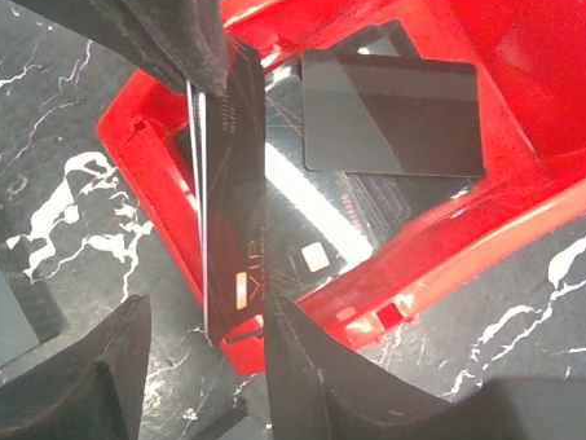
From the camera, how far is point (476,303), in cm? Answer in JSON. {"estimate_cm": 27.2}
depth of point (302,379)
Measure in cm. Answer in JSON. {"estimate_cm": 8.7}
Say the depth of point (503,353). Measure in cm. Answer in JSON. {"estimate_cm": 27.3}
